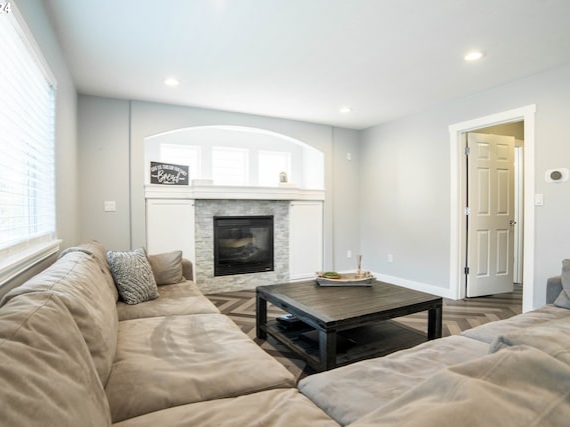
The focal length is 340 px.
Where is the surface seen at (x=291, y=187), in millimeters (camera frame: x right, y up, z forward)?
(88, 376, 4847)

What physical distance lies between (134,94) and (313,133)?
246 centimetres

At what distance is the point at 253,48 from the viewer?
2730 millimetres

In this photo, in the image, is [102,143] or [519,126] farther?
[519,126]

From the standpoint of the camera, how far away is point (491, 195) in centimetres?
421

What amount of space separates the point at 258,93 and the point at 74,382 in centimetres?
344

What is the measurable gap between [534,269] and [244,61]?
3.34m

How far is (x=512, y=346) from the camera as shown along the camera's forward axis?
0.62m

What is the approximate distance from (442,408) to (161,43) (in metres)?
2.96

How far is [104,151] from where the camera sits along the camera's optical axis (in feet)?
12.8

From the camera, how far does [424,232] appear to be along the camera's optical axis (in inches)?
174

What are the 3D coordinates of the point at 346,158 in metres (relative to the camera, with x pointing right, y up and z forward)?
(0.97, 0.88, 5.34)

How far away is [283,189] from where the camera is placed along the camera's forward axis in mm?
4770

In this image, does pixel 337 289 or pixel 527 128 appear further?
pixel 527 128

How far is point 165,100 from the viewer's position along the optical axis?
400 cm

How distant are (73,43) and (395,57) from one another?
260 cm

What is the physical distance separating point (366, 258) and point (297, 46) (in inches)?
142

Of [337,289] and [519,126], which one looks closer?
[337,289]

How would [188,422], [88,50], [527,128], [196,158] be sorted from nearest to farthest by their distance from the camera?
[188,422]
[88,50]
[527,128]
[196,158]

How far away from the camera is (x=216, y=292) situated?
4450 mm

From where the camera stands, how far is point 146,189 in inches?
161

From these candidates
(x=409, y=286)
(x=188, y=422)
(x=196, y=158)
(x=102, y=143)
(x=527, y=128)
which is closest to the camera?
(x=188, y=422)

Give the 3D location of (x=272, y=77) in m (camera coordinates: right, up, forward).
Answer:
(-0.12, 1.34, 3.31)
